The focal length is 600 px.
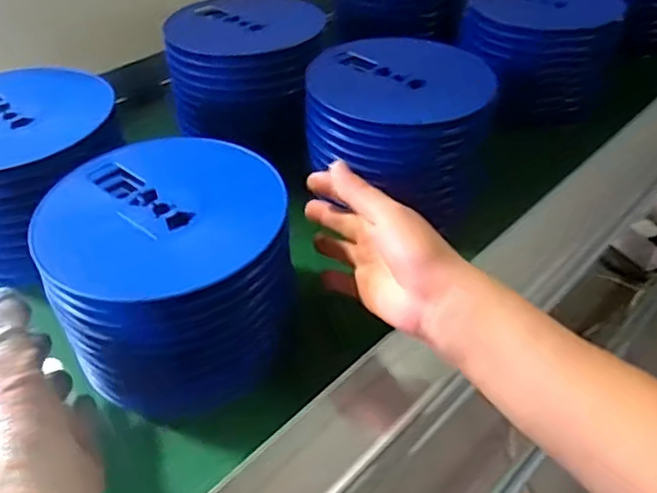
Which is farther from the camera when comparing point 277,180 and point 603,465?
point 277,180

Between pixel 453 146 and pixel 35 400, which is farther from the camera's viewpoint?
pixel 453 146

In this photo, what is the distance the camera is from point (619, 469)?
1.109 feet

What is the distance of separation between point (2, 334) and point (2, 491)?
0.081 metres

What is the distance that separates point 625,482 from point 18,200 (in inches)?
19.74

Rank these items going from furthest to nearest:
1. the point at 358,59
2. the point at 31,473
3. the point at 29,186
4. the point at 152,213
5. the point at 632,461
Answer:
the point at 358,59 > the point at 29,186 > the point at 152,213 > the point at 632,461 > the point at 31,473

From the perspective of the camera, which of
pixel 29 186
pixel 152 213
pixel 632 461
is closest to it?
pixel 632 461

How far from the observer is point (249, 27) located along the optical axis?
66.5cm

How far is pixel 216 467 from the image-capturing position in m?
0.408

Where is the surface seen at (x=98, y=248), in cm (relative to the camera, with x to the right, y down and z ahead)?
(-15.8, 0.2, 41.4)

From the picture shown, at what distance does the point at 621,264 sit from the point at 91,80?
2002mm

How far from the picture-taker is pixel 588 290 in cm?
188.2

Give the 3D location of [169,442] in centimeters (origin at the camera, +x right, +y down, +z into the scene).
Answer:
(-11.0, 13.6, 41.7)

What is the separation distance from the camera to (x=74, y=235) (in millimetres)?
420

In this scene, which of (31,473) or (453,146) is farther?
(453,146)

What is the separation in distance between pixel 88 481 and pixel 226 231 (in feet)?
0.596

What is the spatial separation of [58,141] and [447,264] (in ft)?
1.170

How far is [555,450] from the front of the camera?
1.176 ft

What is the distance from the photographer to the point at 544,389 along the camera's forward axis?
0.356m

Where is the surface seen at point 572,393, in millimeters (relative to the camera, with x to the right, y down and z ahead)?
(143, 86, 352)

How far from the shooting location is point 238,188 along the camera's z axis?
0.441 meters

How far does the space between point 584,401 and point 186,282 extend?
25.9 cm

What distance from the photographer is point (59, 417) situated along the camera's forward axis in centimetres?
29.9
